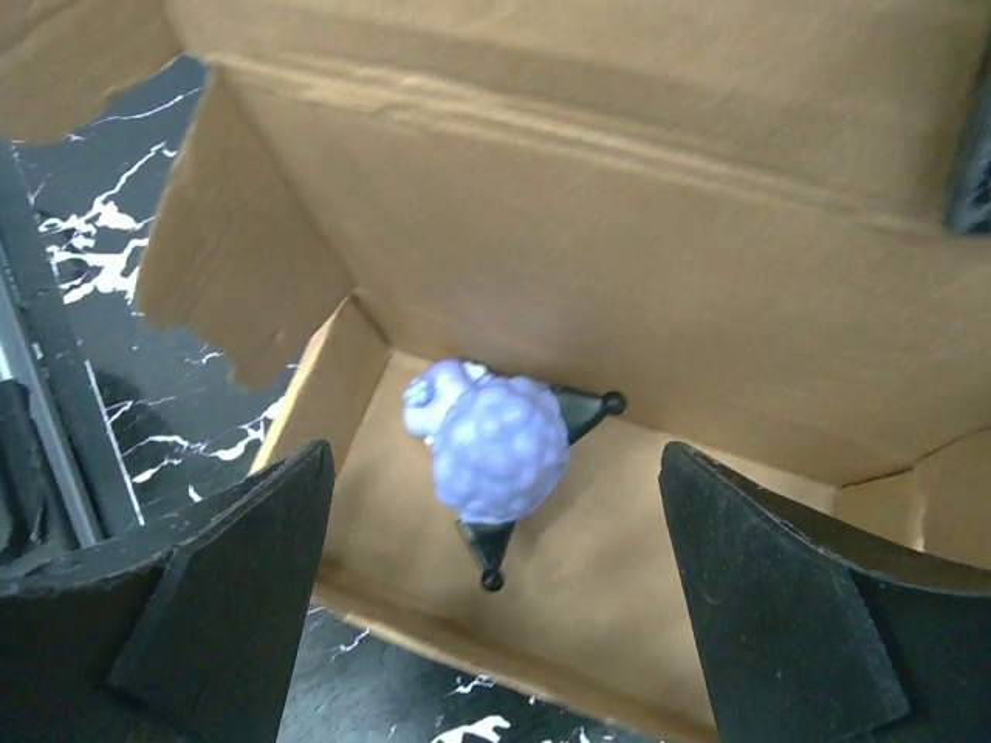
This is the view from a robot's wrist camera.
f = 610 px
Question: Please check if the fingers are aligned to the box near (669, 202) within 3.1 cm. Write 1 for yes and 0 for no.
Answer: 0

Question: Along the approach vector, what's the offset from the TCP to the box?
Answer: Something like 1 cm.

